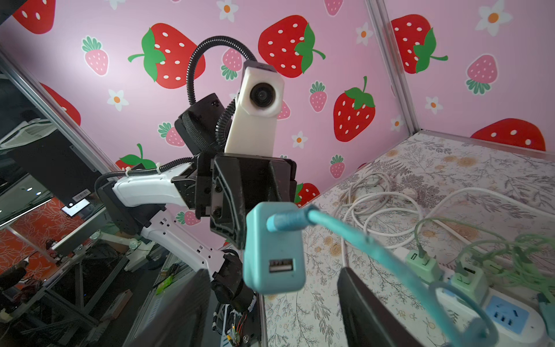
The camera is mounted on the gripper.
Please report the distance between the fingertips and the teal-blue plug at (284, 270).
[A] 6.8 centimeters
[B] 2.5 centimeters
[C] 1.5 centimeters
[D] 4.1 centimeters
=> C
